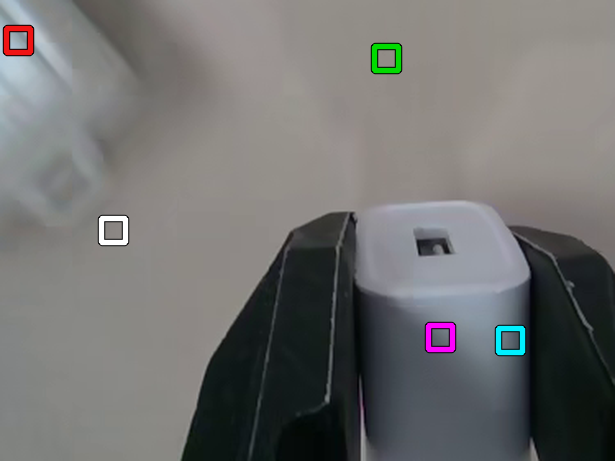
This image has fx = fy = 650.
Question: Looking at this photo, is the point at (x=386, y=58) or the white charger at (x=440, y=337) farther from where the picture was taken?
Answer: The point at (x=386, y=58).

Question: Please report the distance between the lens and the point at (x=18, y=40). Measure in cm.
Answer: 11.8 centimetres.

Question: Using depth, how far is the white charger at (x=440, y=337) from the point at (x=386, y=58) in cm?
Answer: 7.9 centimetres.

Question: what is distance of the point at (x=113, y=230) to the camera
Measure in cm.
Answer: 14.6 centimetres.

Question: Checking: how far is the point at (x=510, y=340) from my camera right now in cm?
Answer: 7.7 centimetres.

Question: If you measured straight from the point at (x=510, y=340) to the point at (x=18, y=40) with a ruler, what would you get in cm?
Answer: 9.8 centimetres.

